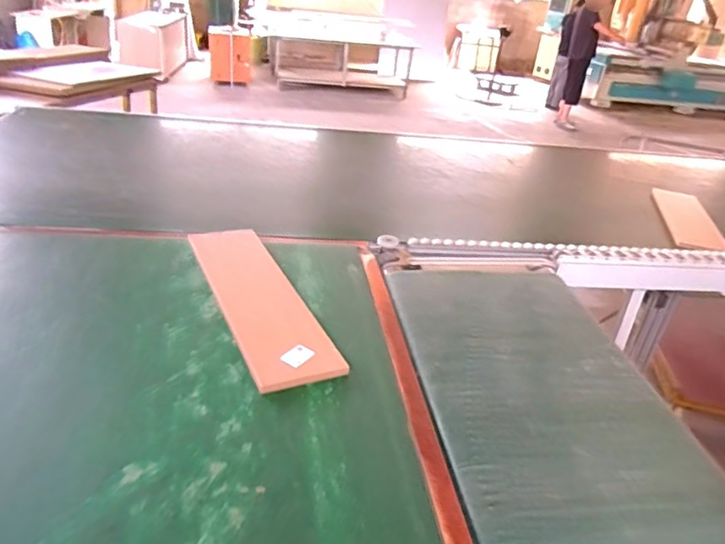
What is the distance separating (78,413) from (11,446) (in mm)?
102

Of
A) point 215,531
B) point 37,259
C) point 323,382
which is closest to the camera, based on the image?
point 215,531

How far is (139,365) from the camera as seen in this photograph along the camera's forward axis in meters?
1.042

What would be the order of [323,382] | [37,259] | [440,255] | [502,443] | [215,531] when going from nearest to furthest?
1. [215,531]
2. [502,443]
3. [323,382]
4. [37,259]
5. [440,255]

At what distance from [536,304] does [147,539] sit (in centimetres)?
105.4

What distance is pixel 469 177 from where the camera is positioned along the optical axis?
2.458 meters

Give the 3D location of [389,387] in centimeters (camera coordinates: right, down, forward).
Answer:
(5.3, 22.3, 107.8)

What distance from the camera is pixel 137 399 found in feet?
3.177

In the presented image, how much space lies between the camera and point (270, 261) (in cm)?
139.6

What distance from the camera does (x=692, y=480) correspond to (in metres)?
0.940

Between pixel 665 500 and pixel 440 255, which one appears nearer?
pixel 665 500

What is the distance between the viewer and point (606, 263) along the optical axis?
1.699m

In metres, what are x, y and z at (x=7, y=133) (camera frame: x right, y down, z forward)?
(-1.262, -0.491, 1.978)

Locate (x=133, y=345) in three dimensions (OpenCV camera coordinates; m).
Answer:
(-0.448, 0.144, 1.087)

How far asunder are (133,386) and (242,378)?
0.190m

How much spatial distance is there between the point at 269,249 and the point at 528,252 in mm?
787

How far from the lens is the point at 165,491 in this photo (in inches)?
31.97

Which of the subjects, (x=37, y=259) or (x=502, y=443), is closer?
(x=502, y=443)

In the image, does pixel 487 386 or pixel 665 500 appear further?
pixel 487 386

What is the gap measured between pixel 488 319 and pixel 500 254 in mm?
405

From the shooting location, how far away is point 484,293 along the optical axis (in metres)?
1.442

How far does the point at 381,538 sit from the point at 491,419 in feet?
1.083

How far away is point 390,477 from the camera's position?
0.879 metres
